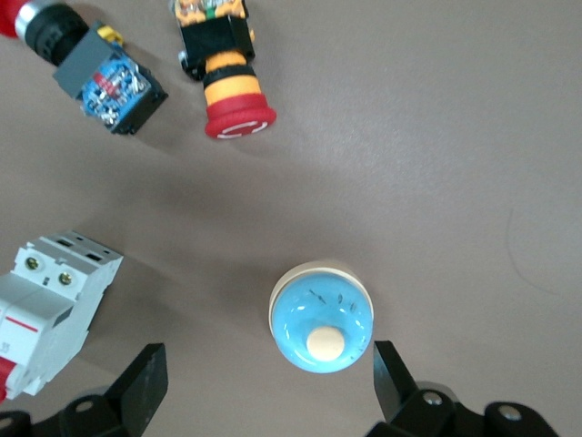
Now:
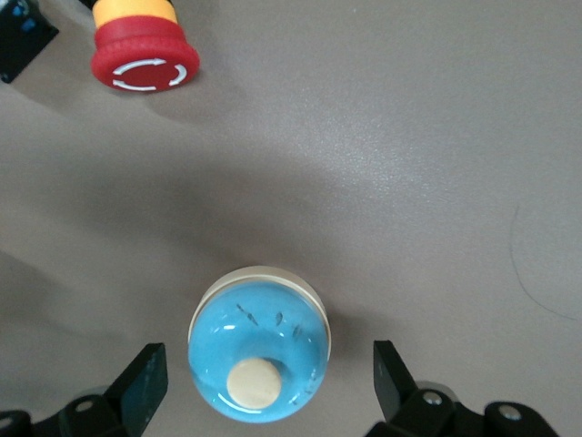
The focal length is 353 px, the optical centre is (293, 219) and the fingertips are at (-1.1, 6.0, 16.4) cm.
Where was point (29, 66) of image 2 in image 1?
[147, 121]
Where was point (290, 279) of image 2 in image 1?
[342, 270]
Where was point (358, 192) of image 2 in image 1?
[390, 204]
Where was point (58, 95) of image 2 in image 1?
[167, 140]
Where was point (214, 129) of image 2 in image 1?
[283, 161]
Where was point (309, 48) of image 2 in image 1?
[352, 99]
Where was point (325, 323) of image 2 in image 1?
[369, 301]
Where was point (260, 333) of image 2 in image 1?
[328, 309]
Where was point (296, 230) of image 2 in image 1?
[345, 233]
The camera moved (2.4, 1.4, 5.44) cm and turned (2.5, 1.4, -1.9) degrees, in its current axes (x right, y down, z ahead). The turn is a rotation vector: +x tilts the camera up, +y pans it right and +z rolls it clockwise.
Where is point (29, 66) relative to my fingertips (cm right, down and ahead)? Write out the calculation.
Same point in image 1: (147, 121)
Lens distortion: small
Corrected for the turn = (147, 121) rotated by (-2.5, -1.4, 1.9) degrees = (142, 132)
Parallax in x = 142 - 29 = 113 px
Pixels from centre = 142 - 293 = -151 px
Depth = (focal length * move right - pixels from centre * move ahead) / parallax = (353 * 2.4 - (-151) * 5.44) / 113 = (847.2 - (-821.44)) / 113 = 1668.64 / 113 = 14.8 cm
Right of the camera ~ -11.2 cm
Down from the camera ~ -6.5 cm
From the fingertips = (right, down, depth) - fingertips = (-11.2, -6.5, 14.8) - (-1.1, 6.0, 16.4) = (-10.1, -12.5, -1.6) cm
Between the fingers? no
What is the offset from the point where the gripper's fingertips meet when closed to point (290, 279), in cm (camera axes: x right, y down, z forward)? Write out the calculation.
Same point in image 1: (342, 270)
Lens distortion: small
Corrected for the turn = (342, 270) rotated by (-2.5, -1.4, 1.9) degrees = (332, 287)
Parallax in x = 332 - 290 = 42 px
Pixels from centre = 332 - 293 = 39 px
Depth = (focal length * move right - pixels from centre * move ahead) / parallax = (353 * 2.4 - 39 * 5.44) / 42 = (847.2 - 212.16) / 42 = 635.04 / 42 = 15.1 cm
Right of the camera = (x - centre x) * depth / focal length = (290 - 293) * 15.1 / 353 = -0.1 cm
Down from the camera = (y - centre y) * depth / focal length = (279 - 219) * 15.1 / 353 = 2.6 cm
From the fingertips = (right, down, depth) - fingertips = (-0.1, 2.6, 15.1) - (-1.1, 6.0, 16.4) = (1.0, -3.4, -1.3) cm
Between the fingers? no
